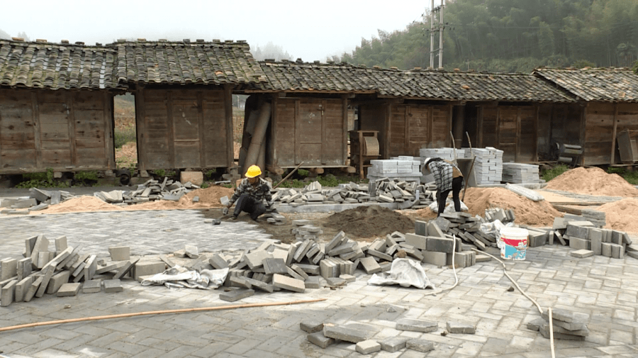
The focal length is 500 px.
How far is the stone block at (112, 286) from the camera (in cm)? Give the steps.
Edges: (102, 286), (122, 286)
True size ≈ 22.7 cm
Apparent size = 122 − 102 = 20 px
Distance = focal length × true size / apparent size = 500 × 22.7 / 20 = 567.5 cm
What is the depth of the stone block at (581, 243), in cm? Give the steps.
Edges: (568, 242), (590, 246)
True size ≈ 35.7 cm
Apparent size = √((590 − 568)² + (246 − 242)²) = 22 px
Distance = focal length × true size / apparent size = 500 × 35.7 / 22 = 811.4 cm
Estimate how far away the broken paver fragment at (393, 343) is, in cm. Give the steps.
Edges: (379, 342), (407, 339)
True size ≈ 23.9 cm
Apparent size = √((407 − 379)² + (342 − 339)²) = 28 px
Distance = focal length × true size / apparent size = 500 × 23.9 / 28 = 426.8 cm
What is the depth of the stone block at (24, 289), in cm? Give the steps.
Edges: (31, 275), (16, 302)
True size ≈ 32.2 cm
Apparent size = √((31 − 16)² + (302 − 275)²) = 31 px
Distance = focal length × true size / apparent size = 500 × 32.2 / 31 = 519.4 cm
